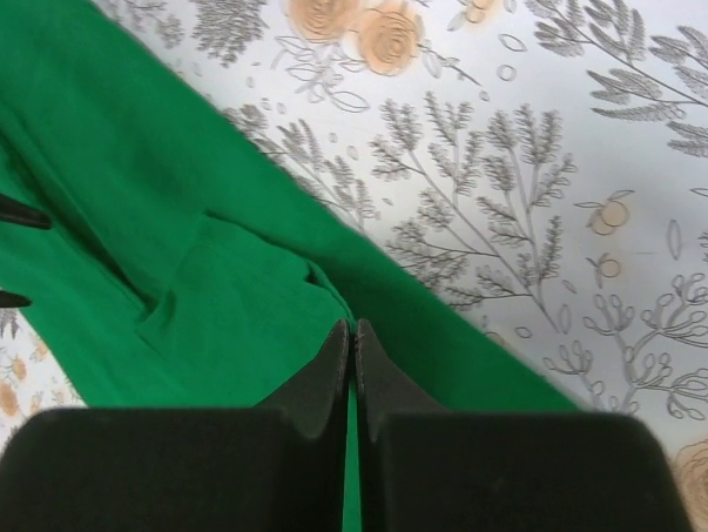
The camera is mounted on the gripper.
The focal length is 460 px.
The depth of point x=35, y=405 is 0.376 m.
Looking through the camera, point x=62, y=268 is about 0.326 m away.
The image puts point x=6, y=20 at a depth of 0.327 m.
